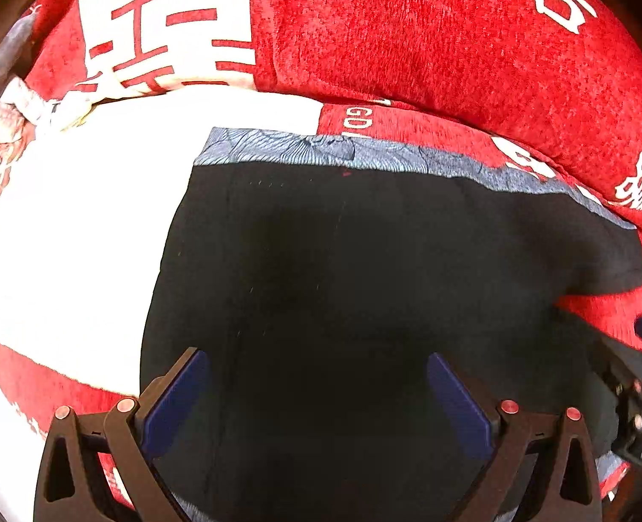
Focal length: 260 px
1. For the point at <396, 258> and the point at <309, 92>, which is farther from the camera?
The point at <309, 92>.
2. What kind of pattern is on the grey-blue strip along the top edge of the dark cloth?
Fine wavy lines
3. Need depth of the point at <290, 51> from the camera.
243 mm.
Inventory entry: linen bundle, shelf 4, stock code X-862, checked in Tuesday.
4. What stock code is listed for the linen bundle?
The stock code is X-862.
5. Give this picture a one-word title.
Fabric
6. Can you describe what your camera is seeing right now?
A black piece of fabric with a patterned grey-blue edge lies on red and white bedding, with my dark gripper fingers at the bottom of the view.
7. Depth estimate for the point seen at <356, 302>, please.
158 mm.
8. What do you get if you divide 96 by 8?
Dividing 96 by 8 gives 12.
